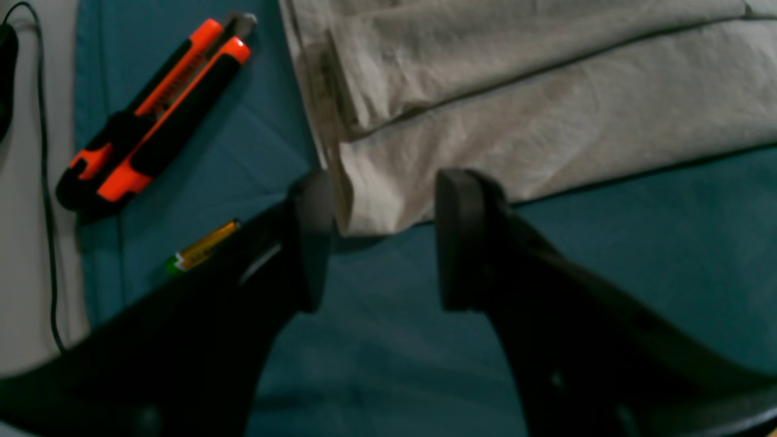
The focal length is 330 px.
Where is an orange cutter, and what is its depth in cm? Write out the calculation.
Position in the image: (125, 156)
Endpoints: (72, 210), (255, 21)
Size in pixels = √((255 - 72)² + (210 - 21)²) = 263 px
Real size ≈ 16.0 cm
Depth = focal length · real size / size in pixels = 330 · 16.0 / 263 = 20.1 cm
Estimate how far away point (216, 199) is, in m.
0.207
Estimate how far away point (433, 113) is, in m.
0.199
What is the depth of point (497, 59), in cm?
19.3
